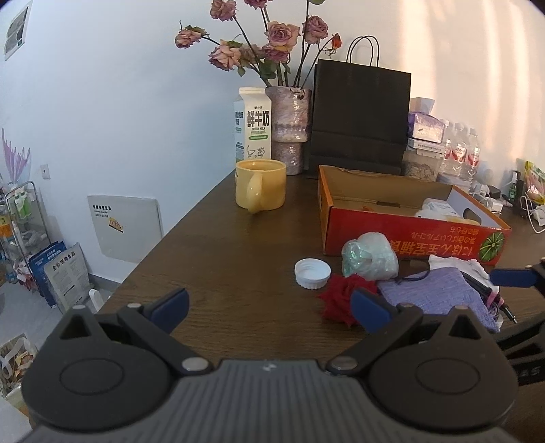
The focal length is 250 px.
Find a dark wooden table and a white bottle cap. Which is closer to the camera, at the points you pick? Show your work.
Dark wooden table: at (218, 258), depth ≈ 33.0 cm
White bottle cap: at (312, 269), depth ≈ 28.9 cm
Depths: 28.9 < 33.0
Answer: white bottle cap
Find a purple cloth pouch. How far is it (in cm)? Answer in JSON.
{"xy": [439, 294], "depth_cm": 20.6}
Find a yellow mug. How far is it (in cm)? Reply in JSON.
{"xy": [260, 189], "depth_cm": 41.0}
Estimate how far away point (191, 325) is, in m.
0.23
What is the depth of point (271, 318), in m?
0.24
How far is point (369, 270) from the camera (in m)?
0.26
